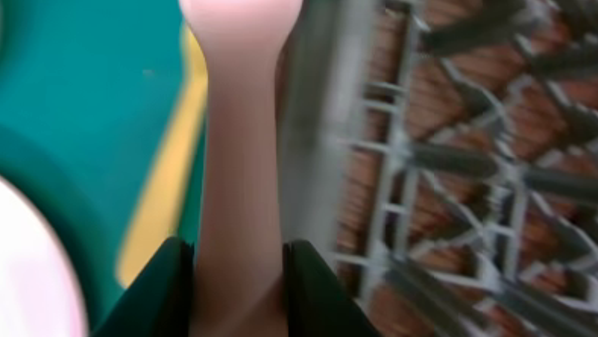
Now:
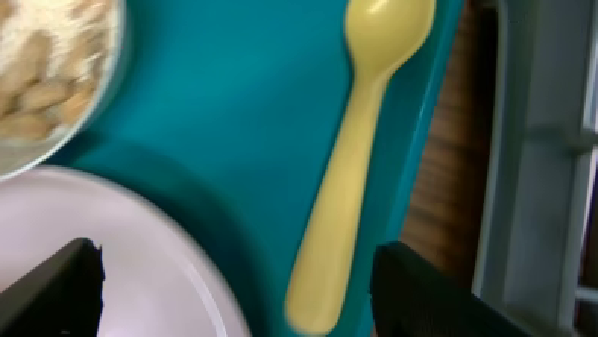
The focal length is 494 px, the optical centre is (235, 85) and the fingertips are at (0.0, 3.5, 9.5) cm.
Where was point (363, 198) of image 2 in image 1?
[188, 175]
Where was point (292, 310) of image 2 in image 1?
[120, 269]
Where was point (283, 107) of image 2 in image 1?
[128, 97]
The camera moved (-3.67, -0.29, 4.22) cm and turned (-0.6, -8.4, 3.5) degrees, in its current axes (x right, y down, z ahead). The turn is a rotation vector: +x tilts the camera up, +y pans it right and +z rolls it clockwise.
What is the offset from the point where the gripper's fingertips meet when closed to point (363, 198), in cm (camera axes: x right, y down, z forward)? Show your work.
Match in image 1: (188, 175)
Lens distortion: small
Corrected for the turn = (188, 175) rotated by (0.6, 8.4, -3.5) degrees = (266, 170)
Parallax in x = 266 - 363 = -97 px
Pixels from centre = 266 - 235 = 31 px
Depth = (focal length × move right - pixels from centre × move ahead) / parallax = (494 × (-3.67) - 31 × 4.22) / (-97) = (-1812.98 - 130.82) / (-97) = -1943.8 / (-97) = 20.0 cm
Right of the camera = (x - centre x) × depth / focal length = (363 - 235) × 20.0 / 494 = 5.2 cm
Down from the camera = (y - centre y) × depth / focal length = (198 - 85) × 20.0 / 494 = 4.6 cm
Offset = (right, down, depth) - fingertips = (5.2, 4.6, 20.0) - (0.0, 3.5, 9.5) = (5.2, 1.1, 10.5) cm
Between the fingers? no
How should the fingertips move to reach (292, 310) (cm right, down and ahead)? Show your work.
Match in image 1: (120, 269)
Lens distortion: small
Corrected for the turn = (120, 269) rotated by (0.6, 8.4, -3.5) degrees = (205, 264)
Parallax in x = 205 - 292 = -87 px
Pixels from centre = 205 - 235 = -30 px
Depth = (focal length × move right - pixels from centre × move ahead) / parallax = (494 × (-3.67) - (-30) × 4.22) / (-87) = (-1812.98 - (-126.6)) / (-87) = -1686.38 / (-87) = 19.4 cm
Right of the camera = (x - centre x) × depth / focal length = (292 - 235) × 19.4 / 494 = 2.2 cm
Down from the camera = (y - centre y) × depth / focal length = (310 - 85) × 19.4 / 494 = 8.8 cm
Offset = (right, down, depth) - fingertips = (2.2, 8.8, 19.4) - (0.0, 3.5, 9.5) = (2.2, 5.3, 9.9) cm
Between the fingers? no
